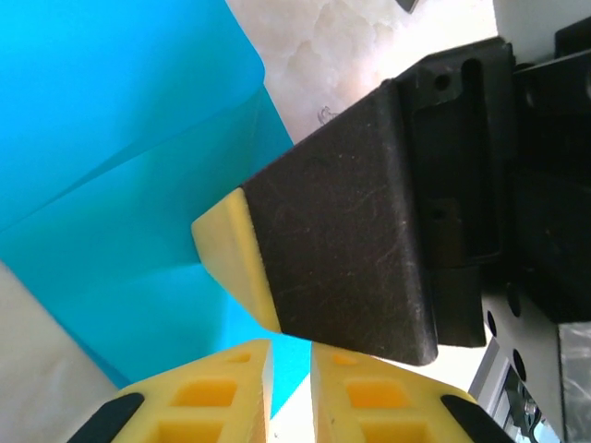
Camera distance of point (304, 191)? Use inches. A rough figure will do. Format: JSON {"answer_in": 3}
What's the distance to point (367, 235) from the camera position? Use inches. A rough figure will do. Format: JSON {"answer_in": 3}
Tell me the distance between the camera and point (176, 65). Use inches. A rough figure will do. Format: JSON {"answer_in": 4}
Which is nearer to the camera, would you say: point (205, 419) or point (277, 249)? Format: JSON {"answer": "point (205, 419)"}
Does point (198, 63) appear deeper in the image than point (438, 101)? Format: JSON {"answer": true}
need distance point (277, 249) to point (176, 65)
Use inches. A rough figure will do. Format: JSON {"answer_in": 3}
Say how far point (438, 101) is from point (198, 63). Use inches. A rough figure will do. Format: JSON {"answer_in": 3}
